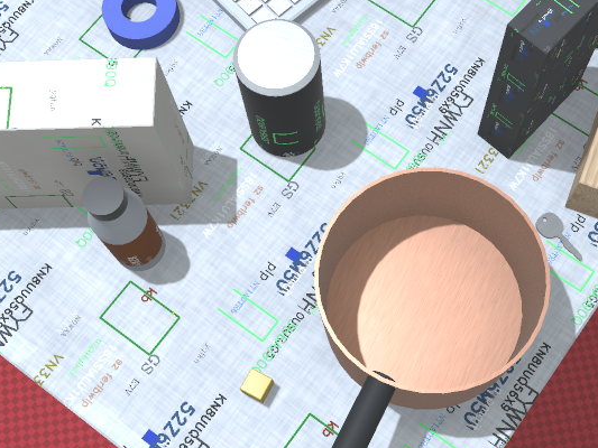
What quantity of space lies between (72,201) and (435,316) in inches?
12.50

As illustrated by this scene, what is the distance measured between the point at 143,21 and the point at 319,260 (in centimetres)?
30.5

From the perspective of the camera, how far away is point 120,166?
0.723 m

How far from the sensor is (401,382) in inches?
28.87

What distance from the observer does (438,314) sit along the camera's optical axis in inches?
29.52

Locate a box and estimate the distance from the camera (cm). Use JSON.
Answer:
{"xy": [25, 130], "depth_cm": 66.2}

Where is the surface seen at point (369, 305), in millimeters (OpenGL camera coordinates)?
(58, -66, -756)

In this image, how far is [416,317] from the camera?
75.0cm

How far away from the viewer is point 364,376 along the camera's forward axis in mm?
673

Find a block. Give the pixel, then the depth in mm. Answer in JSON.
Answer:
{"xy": [257, 385], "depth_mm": 725}

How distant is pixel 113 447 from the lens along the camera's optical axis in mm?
1398

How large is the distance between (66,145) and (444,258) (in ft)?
1.021

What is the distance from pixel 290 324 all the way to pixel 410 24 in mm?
298

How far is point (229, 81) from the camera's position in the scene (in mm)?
837

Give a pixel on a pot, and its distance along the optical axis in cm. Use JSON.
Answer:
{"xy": [422, 302], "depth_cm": 75.4}

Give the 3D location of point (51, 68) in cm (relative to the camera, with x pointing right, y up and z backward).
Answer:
(-17.6, 11.0, -67.5)

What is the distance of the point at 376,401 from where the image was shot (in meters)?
0.638
